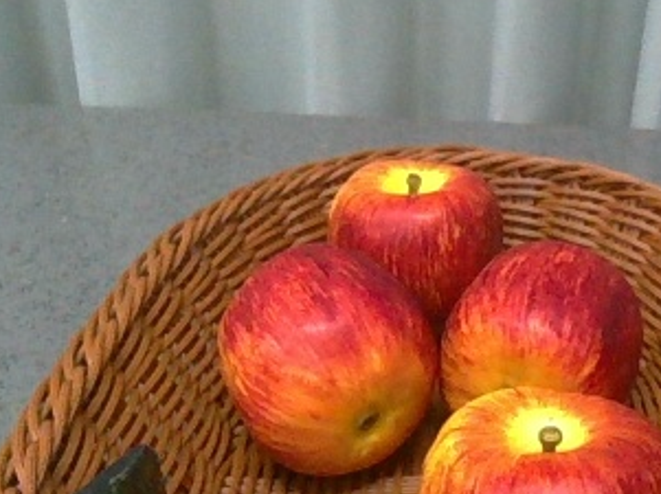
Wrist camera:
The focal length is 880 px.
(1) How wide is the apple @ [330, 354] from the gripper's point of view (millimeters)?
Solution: 73 millimeters
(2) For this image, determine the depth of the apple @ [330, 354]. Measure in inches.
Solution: 10.3 inches
